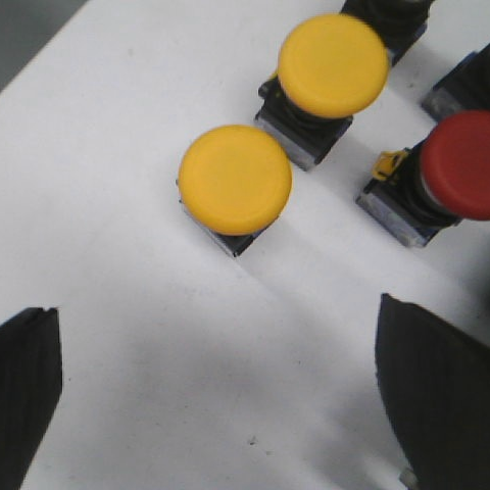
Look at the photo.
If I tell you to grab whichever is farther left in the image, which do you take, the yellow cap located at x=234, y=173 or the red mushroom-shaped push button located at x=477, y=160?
the yellow cap
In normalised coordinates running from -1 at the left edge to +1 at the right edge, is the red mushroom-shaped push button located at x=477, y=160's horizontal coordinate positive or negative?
positive
